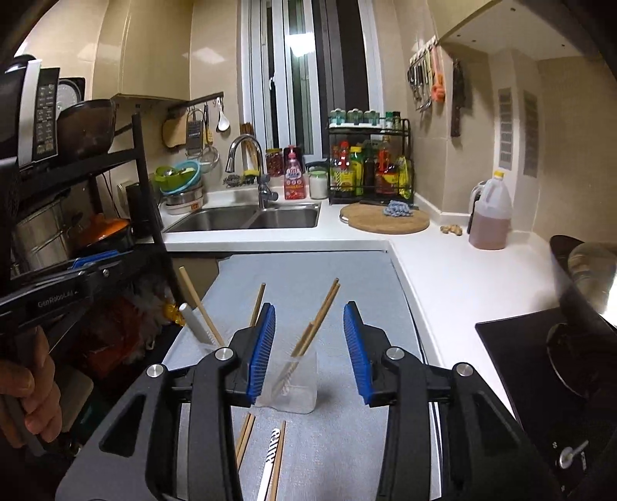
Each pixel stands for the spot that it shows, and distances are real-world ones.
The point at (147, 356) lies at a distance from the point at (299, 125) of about 134.5 cm.
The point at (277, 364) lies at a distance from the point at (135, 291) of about 85.1 cm.
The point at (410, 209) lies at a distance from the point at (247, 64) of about 119.4 cm.
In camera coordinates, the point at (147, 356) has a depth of 71.0 cm.
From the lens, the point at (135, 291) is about 76.8 cm away.
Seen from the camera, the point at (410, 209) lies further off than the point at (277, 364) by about 65.2 cm.
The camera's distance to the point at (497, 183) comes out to 52.2 cm.
